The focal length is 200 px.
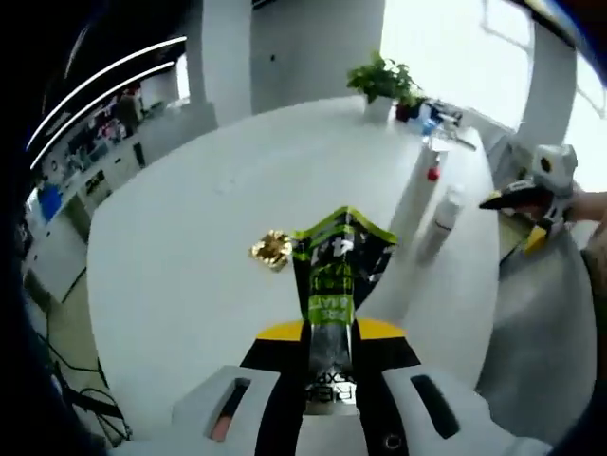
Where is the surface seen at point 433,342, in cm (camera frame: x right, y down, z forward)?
(14.3, 13.9, 20.2)

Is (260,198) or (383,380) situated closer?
(383,380)

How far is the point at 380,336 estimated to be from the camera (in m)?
0.08

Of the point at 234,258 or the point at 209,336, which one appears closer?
the point at 209,336

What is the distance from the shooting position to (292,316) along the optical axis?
23.2 cm

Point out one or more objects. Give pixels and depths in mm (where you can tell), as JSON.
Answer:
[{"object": "potted plant", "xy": [379, 81], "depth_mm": 716}, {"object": "white round table", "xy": [190, 247], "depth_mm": 302}, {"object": "gold foil scrap", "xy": [272, 249], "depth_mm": 303}, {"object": "tall white tube", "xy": [413, 195]}, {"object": "small bottle", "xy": [446, 211], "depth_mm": 214}]

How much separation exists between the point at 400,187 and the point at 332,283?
384 millimetres

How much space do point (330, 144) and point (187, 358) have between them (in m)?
0.63

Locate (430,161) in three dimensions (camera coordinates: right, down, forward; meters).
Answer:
(0.140, -0.093, 0.223)

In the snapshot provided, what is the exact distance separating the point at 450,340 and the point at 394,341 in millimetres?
206

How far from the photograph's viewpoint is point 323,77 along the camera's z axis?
196.7 cm

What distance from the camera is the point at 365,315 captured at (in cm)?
23.3

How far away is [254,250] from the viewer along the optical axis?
0.986 feet

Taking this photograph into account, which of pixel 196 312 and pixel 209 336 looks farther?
pixel 196 312

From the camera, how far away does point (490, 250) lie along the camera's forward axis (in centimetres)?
30.1

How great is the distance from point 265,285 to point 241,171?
1.112ft

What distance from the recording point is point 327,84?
79.78 inches

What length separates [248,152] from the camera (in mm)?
555
